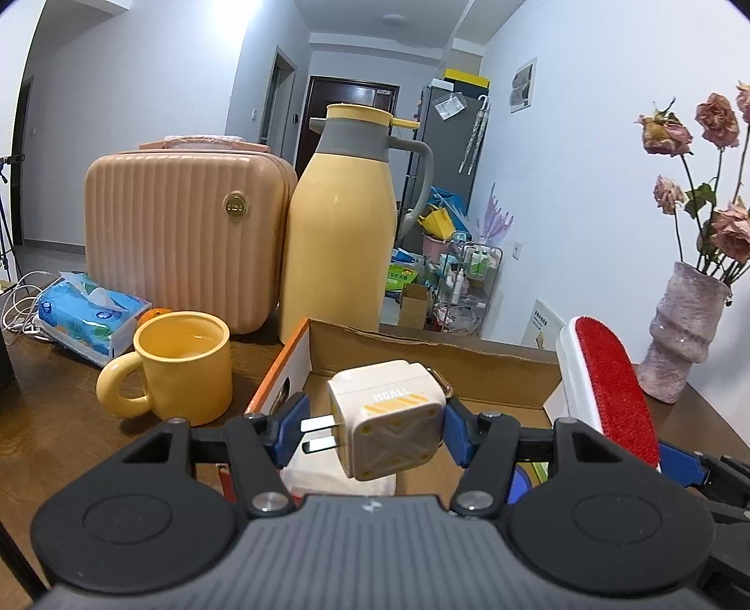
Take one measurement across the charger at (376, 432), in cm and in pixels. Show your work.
Physical size: about 5.4 cm
Endpoints: (360, 481), (402, 360)
Apparent size = sqrt((402 - 360)^2 + (481 - 360)^2) = 128 px
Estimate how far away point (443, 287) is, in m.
2.21
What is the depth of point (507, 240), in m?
1.89
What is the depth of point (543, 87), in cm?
146.4
